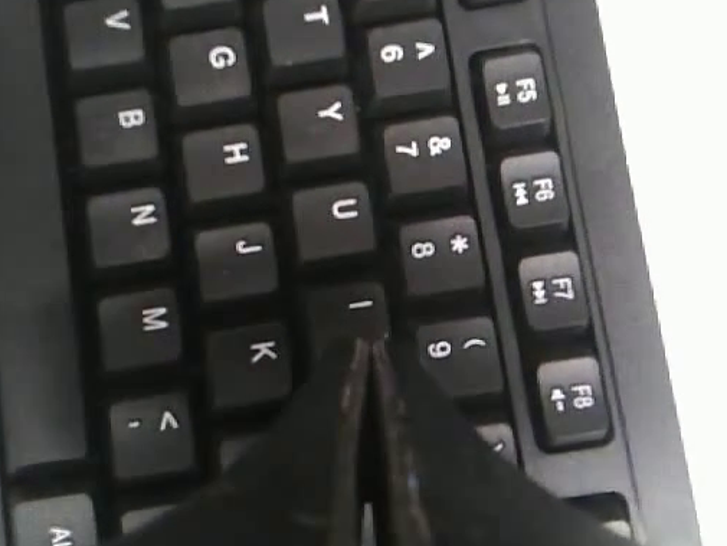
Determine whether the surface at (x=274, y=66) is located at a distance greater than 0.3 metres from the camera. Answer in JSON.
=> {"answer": false}
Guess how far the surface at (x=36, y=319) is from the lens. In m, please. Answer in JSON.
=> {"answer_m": 0.133}
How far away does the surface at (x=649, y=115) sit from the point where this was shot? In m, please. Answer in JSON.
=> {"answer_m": 0.152}
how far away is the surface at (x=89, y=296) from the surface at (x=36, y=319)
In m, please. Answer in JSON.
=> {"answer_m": 0.011}
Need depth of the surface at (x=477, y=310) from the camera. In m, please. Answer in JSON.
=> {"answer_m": 0.133}
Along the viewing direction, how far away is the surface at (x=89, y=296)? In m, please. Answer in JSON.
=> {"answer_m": 0.133}
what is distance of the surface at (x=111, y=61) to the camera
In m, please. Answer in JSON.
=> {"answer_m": 0.134}
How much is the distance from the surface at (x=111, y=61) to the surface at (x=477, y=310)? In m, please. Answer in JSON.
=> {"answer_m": 0.084}
